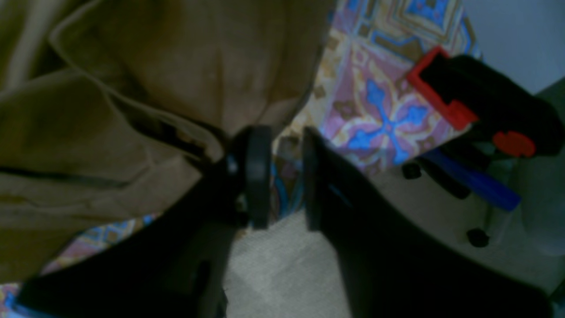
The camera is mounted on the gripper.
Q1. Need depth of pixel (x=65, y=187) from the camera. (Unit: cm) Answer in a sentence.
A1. The z-distance from the camera to pixel (x=65, y=187) is 13.1 centimetres.

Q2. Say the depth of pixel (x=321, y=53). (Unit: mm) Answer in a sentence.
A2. The distance between the lens and pixel (x=321, y=53) is 155 millimetres.

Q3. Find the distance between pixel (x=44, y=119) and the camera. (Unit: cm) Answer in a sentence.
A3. The depth of pixel (x=44, y=119) is 12.9 centimetres.

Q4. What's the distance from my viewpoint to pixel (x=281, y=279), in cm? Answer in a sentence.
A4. In this image, the depth of pixel (x=281, y=279) is roughly 84.9 centimetres.

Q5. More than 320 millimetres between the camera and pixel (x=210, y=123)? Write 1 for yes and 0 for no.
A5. 0

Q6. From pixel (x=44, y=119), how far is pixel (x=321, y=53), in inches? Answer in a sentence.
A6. The vector from pixel (x=44, y=119) to pixel (x=321, y=53) has a length of 6.4 inches.

